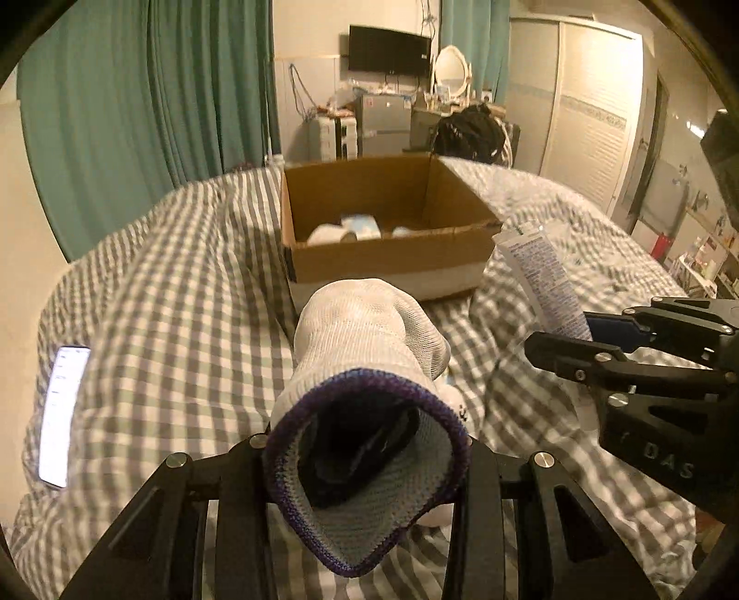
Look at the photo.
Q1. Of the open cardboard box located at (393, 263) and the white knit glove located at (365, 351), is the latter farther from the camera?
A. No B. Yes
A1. A.

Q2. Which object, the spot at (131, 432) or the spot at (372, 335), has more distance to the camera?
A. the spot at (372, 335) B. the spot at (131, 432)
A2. B.

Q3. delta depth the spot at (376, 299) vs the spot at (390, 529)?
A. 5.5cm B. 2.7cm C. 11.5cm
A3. A.

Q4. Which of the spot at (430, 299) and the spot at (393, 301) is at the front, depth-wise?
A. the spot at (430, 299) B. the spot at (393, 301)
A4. B.

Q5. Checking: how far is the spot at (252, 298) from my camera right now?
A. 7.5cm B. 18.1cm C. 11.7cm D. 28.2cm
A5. D.

